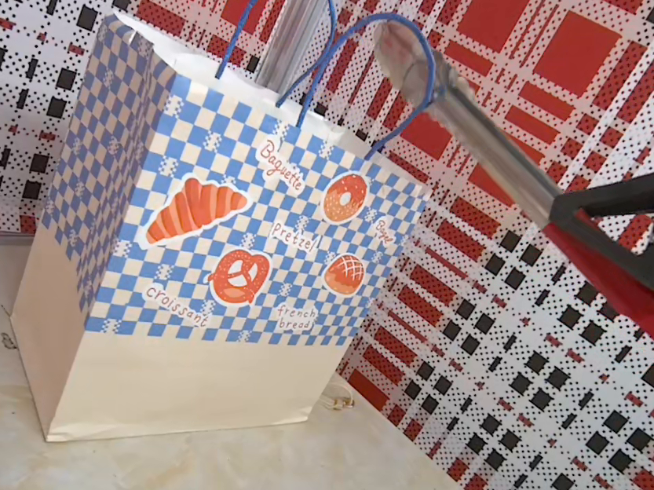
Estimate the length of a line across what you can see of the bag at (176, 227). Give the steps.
True span: about 32.7 cm
Endpoints: (39, 226), (409, 230)
Span in pixels = sqrt((409 - 39)^2 + (230 - 226)^2) = 370 px
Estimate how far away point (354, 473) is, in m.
0.573
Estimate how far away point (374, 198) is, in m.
0.469
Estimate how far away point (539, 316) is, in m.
0.668
